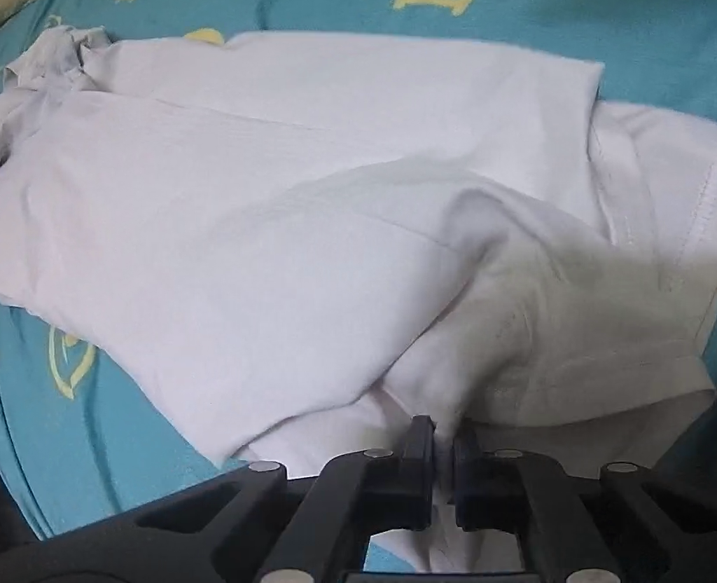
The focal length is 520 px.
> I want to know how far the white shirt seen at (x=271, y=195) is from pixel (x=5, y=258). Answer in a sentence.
It comes to 0.240 meters.
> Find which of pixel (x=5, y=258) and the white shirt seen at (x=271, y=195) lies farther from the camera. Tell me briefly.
Pixel (x=5, y=258).
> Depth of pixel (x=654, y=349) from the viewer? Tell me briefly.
Close to 0.134 meters.
